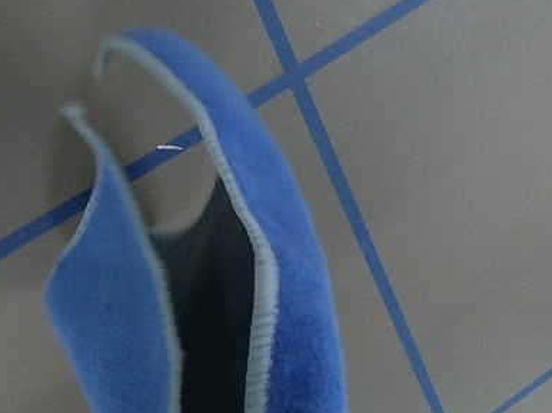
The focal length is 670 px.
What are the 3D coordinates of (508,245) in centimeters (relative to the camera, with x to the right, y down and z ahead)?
(19.0, 3.2, 54.2)

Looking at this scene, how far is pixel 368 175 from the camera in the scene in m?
0.460

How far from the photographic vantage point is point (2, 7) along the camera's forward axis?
333mm

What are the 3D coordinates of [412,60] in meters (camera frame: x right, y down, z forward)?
(0.090, -0.096, 0.440)

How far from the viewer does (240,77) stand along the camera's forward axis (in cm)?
39.7

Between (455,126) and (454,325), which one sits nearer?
(455,126)

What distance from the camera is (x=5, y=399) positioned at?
412 mm

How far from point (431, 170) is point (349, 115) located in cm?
8.5

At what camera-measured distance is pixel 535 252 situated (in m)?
0.558

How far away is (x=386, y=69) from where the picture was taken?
434 mm

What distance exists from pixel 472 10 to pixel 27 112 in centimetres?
28.7

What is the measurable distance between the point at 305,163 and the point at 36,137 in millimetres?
166

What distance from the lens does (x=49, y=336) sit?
0.408m

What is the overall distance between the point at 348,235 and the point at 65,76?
22.0 centimetres

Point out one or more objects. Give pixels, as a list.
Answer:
- towel (212,353)

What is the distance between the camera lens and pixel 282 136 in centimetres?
42.2

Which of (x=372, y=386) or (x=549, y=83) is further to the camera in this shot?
(x=372, y=386)

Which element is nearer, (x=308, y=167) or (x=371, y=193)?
(x=308, y=167)
